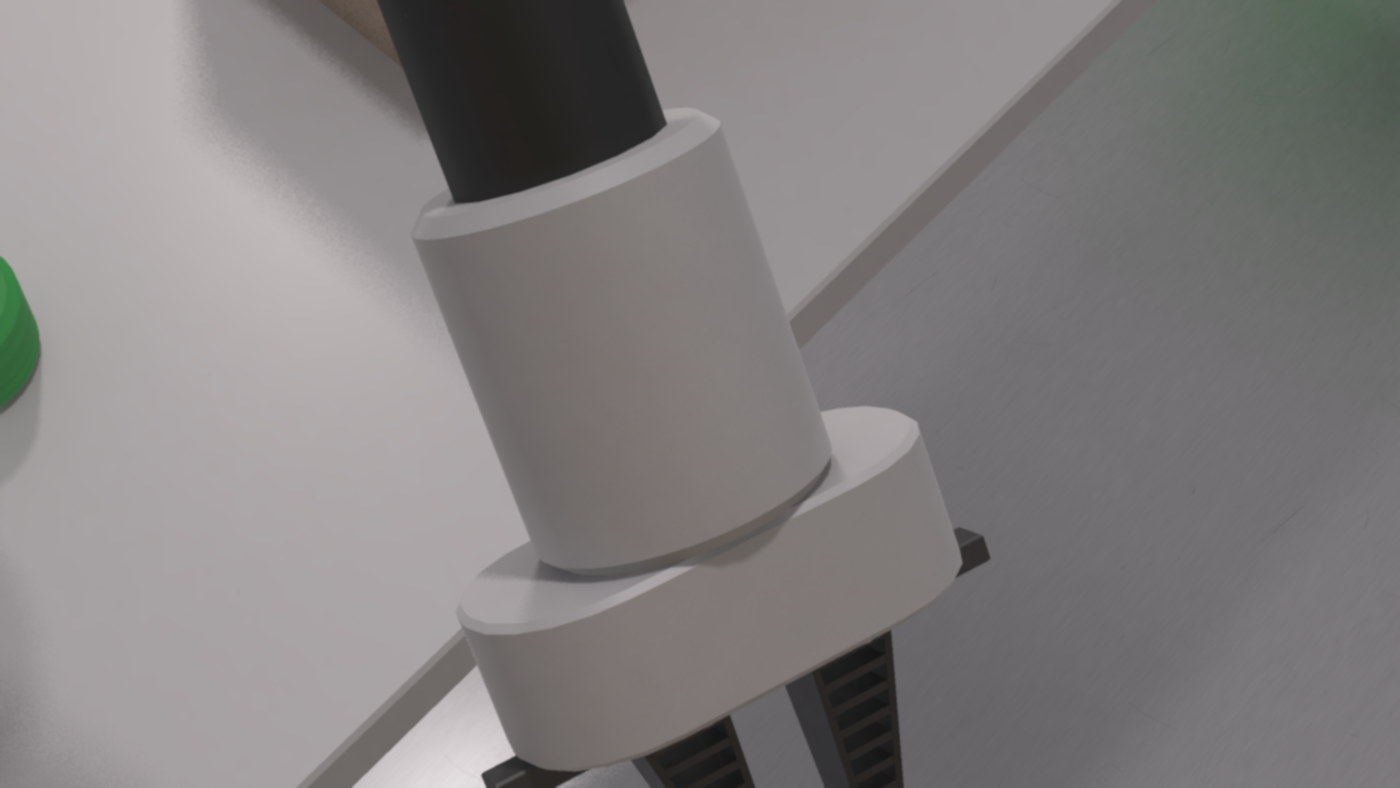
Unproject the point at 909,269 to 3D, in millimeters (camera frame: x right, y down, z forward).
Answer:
(187, -111, 1916)

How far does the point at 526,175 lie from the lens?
0.36 m

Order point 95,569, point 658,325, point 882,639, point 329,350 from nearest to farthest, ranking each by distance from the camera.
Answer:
point 658,325 → point 882,639 → point 95,569 → point 329,350

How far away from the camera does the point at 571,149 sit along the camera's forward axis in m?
0.36

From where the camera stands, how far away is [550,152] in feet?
1.19

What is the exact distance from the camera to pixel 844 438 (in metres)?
0.41

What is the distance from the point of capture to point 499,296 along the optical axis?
363 mm

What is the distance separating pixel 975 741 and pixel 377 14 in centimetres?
94.4

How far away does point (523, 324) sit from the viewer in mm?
363

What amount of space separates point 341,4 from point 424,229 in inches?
22.04

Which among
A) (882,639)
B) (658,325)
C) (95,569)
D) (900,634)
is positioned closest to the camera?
(658,325)

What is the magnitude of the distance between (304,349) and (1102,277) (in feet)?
3.96

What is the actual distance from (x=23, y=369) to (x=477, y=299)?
0.48 meters

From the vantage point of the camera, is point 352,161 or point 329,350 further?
point 352,161

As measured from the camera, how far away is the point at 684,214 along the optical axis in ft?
1.19

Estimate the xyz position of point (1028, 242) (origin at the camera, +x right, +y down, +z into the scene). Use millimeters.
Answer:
(295, -136, 1931)

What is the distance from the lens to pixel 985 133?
0.88 meters

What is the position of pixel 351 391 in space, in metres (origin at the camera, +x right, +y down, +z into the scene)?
(-0.130, -0.001, 0.805)

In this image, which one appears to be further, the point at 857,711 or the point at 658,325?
the point at 857,711

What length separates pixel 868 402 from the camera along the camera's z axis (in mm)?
1835

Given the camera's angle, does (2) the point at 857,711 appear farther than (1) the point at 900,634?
No

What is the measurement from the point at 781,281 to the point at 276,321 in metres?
0.20
